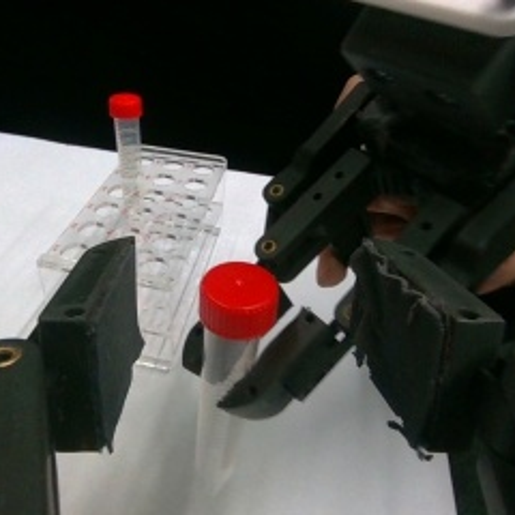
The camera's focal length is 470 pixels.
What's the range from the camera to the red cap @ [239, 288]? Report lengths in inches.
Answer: 4.9 inches
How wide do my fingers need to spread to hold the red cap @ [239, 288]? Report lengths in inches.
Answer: 0.8 inches
